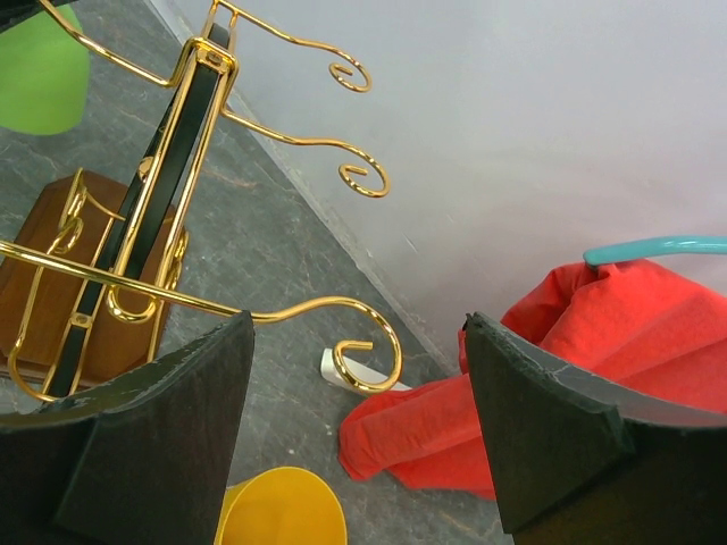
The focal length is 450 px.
From the hand's current position, the red cloth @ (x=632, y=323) is to the right.
Relative to the jaws, the side-to-side position of the yellow cup is 5.3 centimetres to the left.
